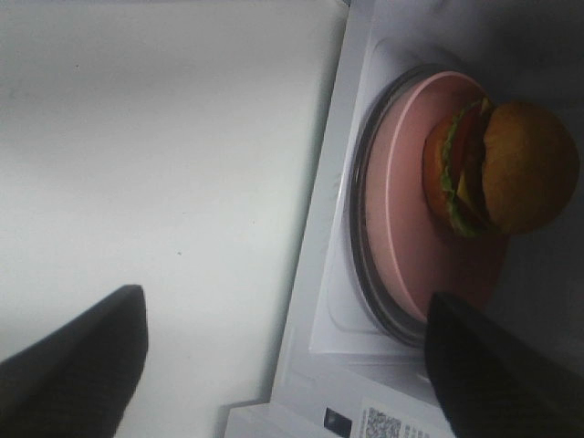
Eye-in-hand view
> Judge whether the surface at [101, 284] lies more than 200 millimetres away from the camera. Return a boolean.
true
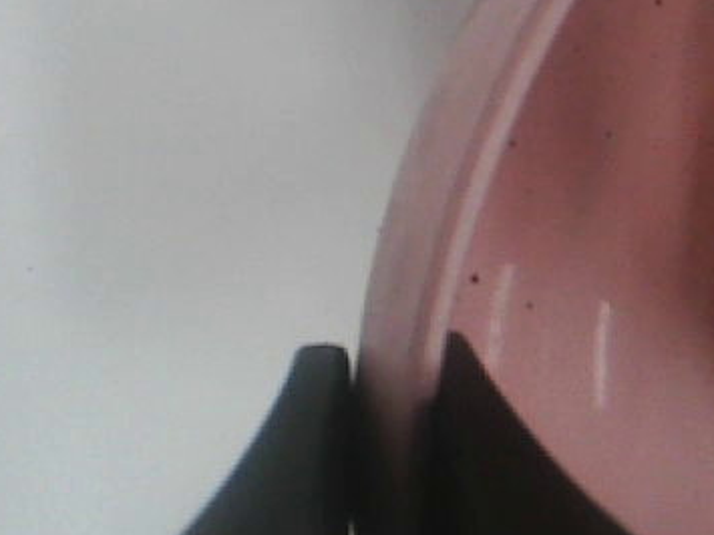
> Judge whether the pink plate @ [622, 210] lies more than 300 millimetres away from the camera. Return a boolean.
false
